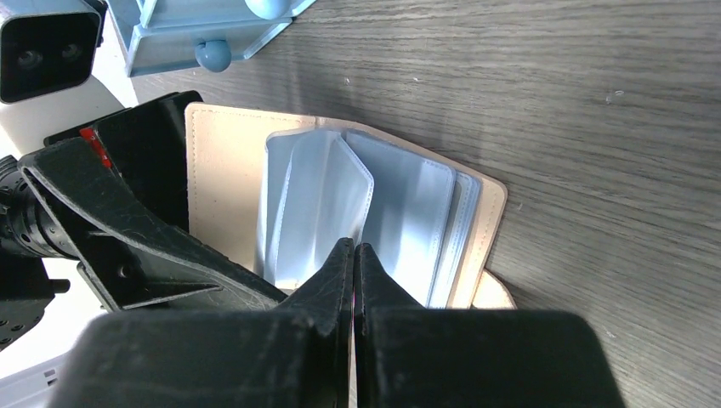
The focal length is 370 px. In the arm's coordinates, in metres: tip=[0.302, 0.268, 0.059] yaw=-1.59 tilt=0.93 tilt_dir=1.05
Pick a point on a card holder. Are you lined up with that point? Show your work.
Card holder: pixel (223, 170)
Where the gripper would land if lowered vertically: (390, 230)
Error right in the image ≈ -0.061 m
Error up in the image ≈ 0.021 m
Image right, in the arm's axes = (cos(yaw), sin(yaw)) = (cos(-1.59), sin(-1.59)) = (-0.019, -1.000)
Image up, in the arm's axes = (-sin(yaw), cos(yaw)) = (1.000, -0.019)
Move = error right · image right + error up · image up = -0.061 · (-0.019, -1.000) + 0.021 · (1.000, -0.019) = (0.022, 0.061) m
Goal = tip + move = (0.302, 0.268) + (0.022, 0.061) = (0.324, 0.329) m
Distance to move = √(0.022² + 0.061²) = 0.065 m
Lined up (within 0.02 m)? 0.065 ≥ 0.02, so no
